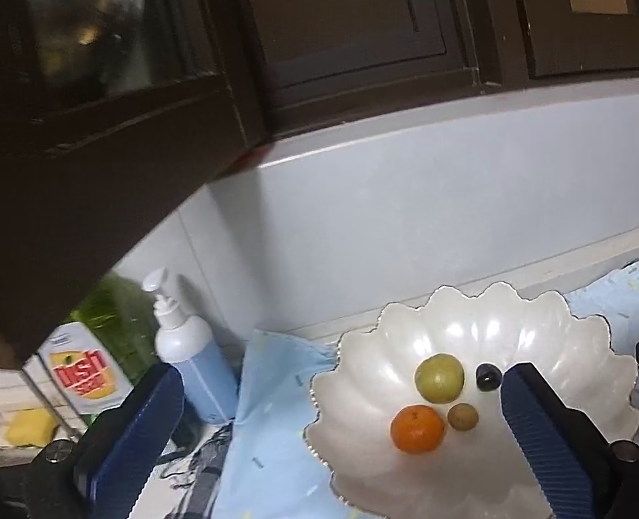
Prompt: Compute the depth of point <457, 155> in camera coordinates. Answer in a sentence.
Response: In camera coordinates, point <457, 155> has a depth of 37.5 centimetres.

Prompt: Compute the depth of point <358, 34> in camera coordinates. Answer in a sentence.
Response: By my estimate, point <358, 34> is 45.5 centimetres from the camera.

Prompt: How far does the camera sit from point <632, 263>? Answer in a sentence.
Response: The estimated depth of point <632, 263> from the camera is 39.8 centimetres.

Prompt: Compute the depth of point <30, 325> in camera coordinates. Answer in a sentence.
Response: The depth of point <30, 325> is 11.8 centimetres.

Prompt: Depth estimate for point <243, 510>, please. Answer in a sentence.
Response: Relative to the camera, point <243, 510> sits at a depth of 31.5 centimetres.

Prompt: How far from the camera would you say point <470, 63> is? Answer in a sentence.
Response: The estimated depth of point <470, 63> from the camera is 45.3 centimetres.

